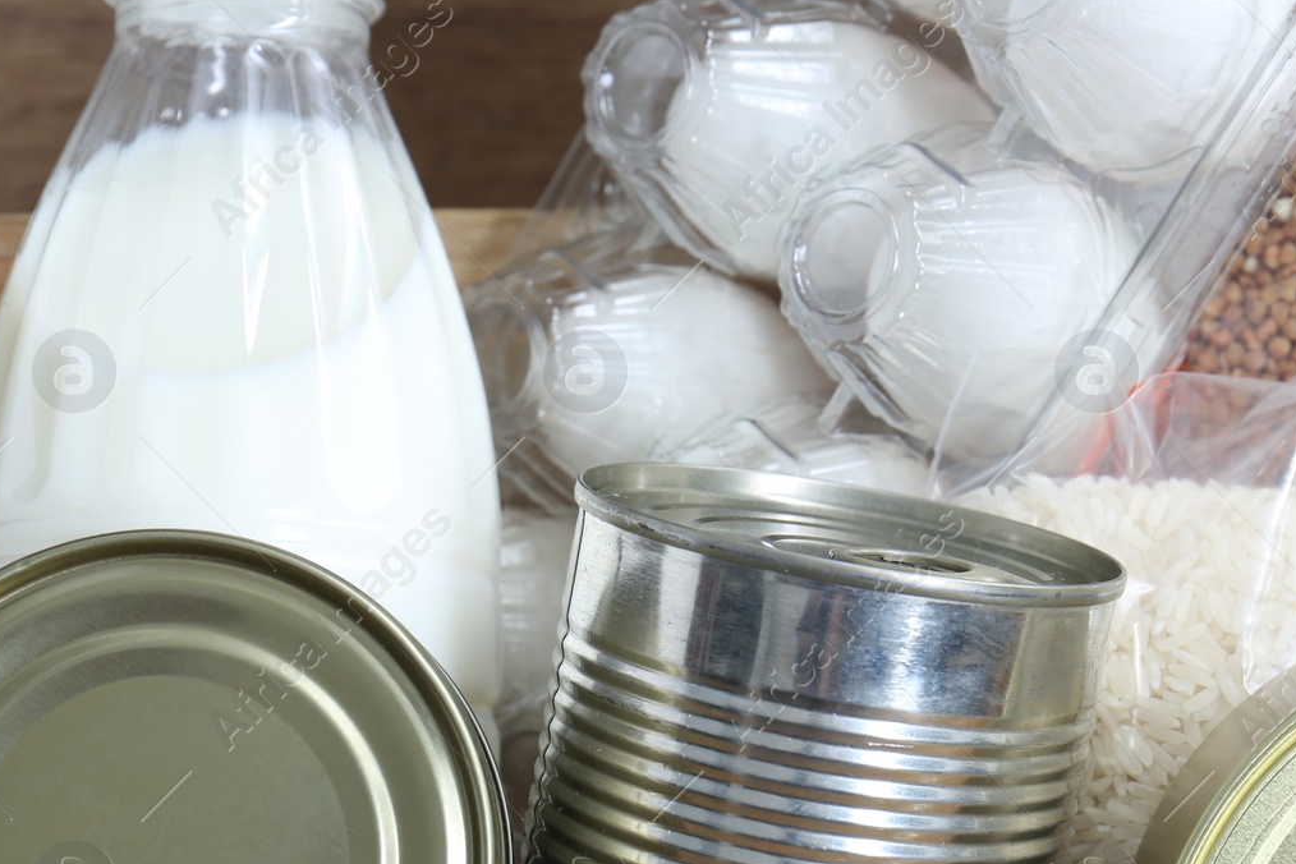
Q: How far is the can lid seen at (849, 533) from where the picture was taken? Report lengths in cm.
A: Depth: 33.4 centimeters.
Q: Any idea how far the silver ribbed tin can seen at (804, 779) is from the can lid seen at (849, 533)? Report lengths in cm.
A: Roughly 5.0 centimeters in a straight line.
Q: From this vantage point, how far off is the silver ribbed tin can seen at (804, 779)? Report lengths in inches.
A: 11.7 inches from the camera.
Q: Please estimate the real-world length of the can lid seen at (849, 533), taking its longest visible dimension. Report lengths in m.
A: close to 0.078 meters
